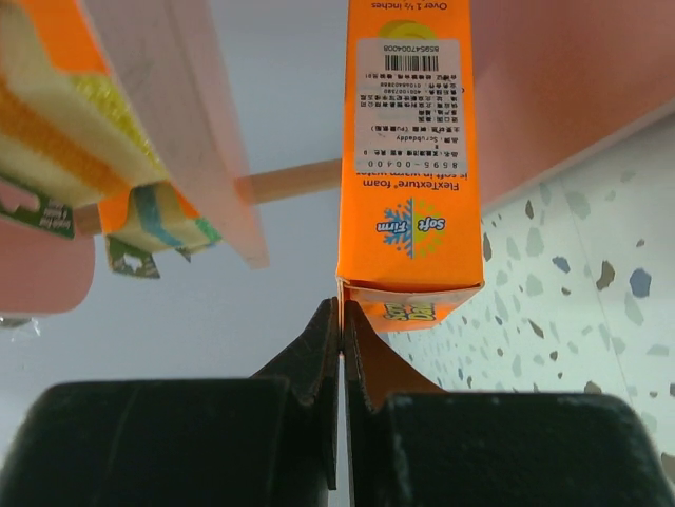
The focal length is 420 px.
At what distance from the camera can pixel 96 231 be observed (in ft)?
1.27

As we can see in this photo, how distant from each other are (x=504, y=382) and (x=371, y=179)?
31.2 cm

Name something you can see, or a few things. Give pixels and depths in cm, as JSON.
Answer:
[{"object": "packet", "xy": [411, 158], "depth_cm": 12.2}]

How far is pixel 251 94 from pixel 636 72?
47.7 centimetres

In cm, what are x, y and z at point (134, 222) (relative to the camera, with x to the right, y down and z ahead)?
(-10.6, -1.9, 20.7)

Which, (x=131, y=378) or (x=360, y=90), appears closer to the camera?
(x=360, y=90)

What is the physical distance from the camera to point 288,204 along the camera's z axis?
872 mm

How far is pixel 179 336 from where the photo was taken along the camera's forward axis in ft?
2.67

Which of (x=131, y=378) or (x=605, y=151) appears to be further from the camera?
(x=131, y=378)

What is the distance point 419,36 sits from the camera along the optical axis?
0.13 m

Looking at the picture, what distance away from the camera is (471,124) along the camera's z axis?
124mm

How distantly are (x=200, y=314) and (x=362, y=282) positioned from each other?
771mm

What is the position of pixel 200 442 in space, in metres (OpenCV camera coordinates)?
(-0.011, 0.014, 0.031)

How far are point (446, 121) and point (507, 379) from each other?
30.0cm

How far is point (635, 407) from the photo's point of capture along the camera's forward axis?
0.736 ft

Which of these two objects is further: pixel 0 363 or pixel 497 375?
pixel 0 363

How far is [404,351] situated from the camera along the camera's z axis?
2.321 ft

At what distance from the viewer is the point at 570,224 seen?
0.24 m
